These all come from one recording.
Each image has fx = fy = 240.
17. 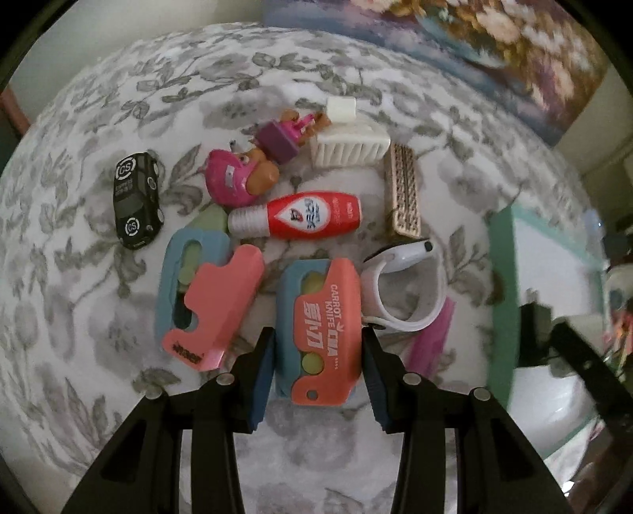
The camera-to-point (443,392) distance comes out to 2.8 inches.
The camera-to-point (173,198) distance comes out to 5.6 inches.
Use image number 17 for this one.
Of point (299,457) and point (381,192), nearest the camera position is point (299,457).
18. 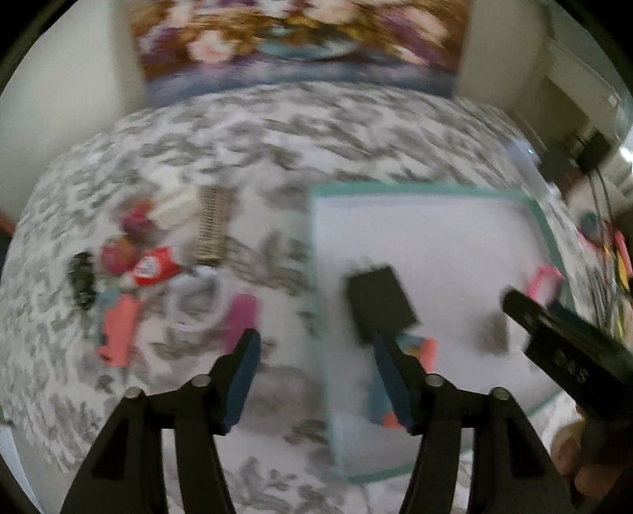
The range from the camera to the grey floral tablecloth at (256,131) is 10.6 inches.
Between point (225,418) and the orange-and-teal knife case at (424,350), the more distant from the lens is the orange-and-teal knife case at (424,350).
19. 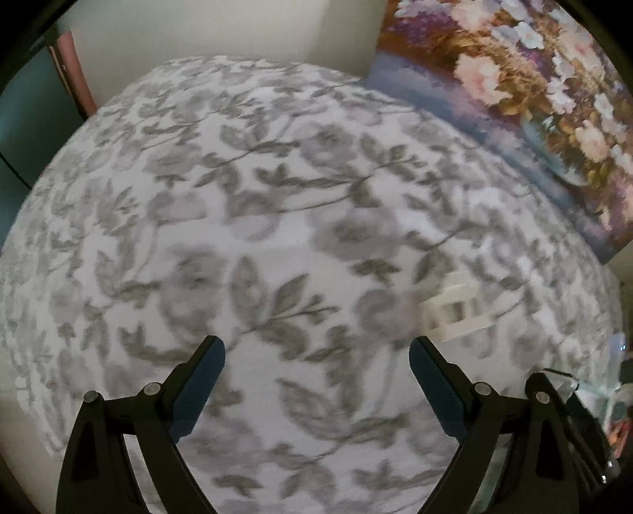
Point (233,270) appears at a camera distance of 6.8 inches.
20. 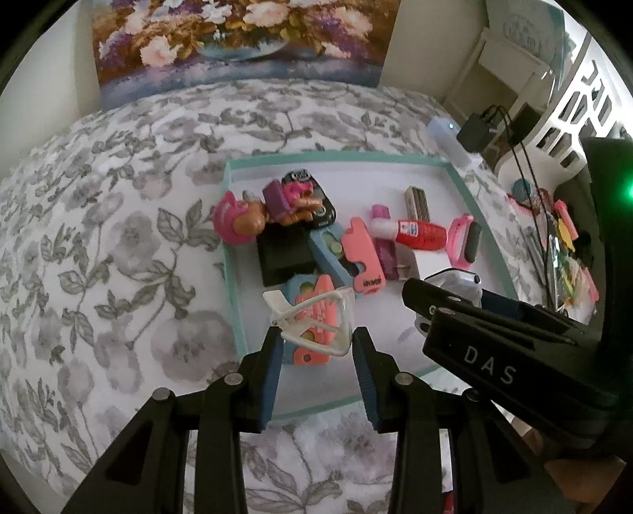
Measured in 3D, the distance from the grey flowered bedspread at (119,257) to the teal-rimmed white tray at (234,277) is 5.2 inches.
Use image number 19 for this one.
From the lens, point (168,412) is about 2.3 inches away.
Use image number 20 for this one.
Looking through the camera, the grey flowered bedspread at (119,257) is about 7.4 inches away.
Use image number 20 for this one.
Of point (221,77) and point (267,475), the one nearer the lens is point (267,475).
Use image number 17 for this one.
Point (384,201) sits 6.3 inches from the camera.
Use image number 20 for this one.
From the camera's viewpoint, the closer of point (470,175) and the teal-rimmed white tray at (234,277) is the teal-rimmed white tray at (234,277).
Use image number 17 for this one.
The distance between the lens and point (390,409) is 2.7 inches.
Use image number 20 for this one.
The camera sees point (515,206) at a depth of 13.4 inches.
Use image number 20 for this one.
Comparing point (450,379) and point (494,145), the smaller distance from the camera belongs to point (450,379).
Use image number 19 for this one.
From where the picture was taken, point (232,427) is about 5.4 inches away.
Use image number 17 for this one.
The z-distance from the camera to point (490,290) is 6.2 inches.
